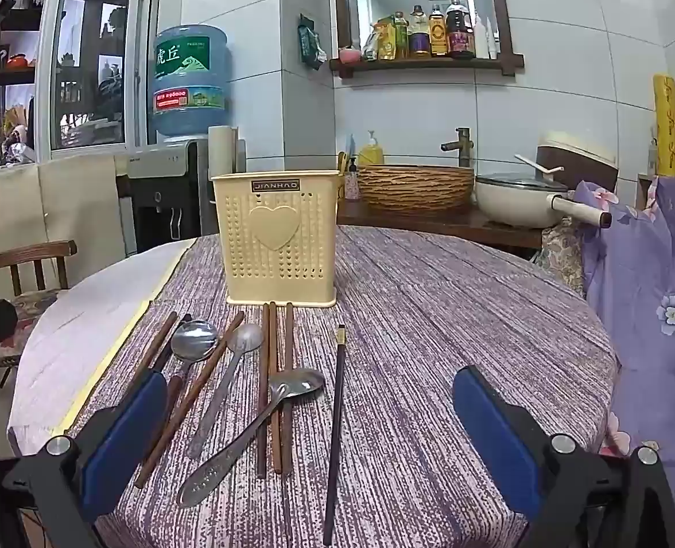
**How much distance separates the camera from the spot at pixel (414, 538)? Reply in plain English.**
Around 13.8 centimeters.

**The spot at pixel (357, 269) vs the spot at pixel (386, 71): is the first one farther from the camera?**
nope

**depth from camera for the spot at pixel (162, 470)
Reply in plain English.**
I'd say 17.1 centimeters.

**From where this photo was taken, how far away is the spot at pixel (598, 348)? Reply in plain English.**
Approximately 29.5 centimeters.

